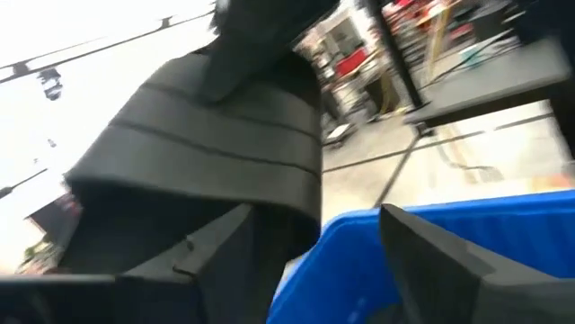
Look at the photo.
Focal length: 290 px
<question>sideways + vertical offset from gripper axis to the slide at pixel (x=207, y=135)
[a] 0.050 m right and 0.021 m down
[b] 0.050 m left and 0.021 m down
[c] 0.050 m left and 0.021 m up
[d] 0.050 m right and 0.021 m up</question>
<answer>c</answer>
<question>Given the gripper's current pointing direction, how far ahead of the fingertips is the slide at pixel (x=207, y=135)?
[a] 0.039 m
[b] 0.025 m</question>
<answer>a</answer>
